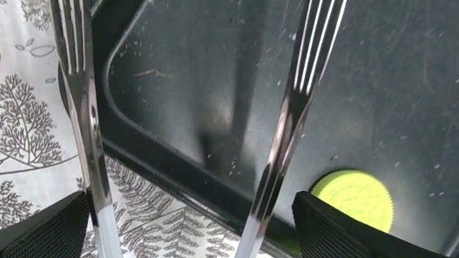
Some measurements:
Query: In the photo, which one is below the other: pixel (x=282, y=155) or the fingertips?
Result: the fingertips
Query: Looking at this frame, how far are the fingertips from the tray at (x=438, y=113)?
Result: 144 millimeters
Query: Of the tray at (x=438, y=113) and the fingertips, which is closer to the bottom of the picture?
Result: the fingertips
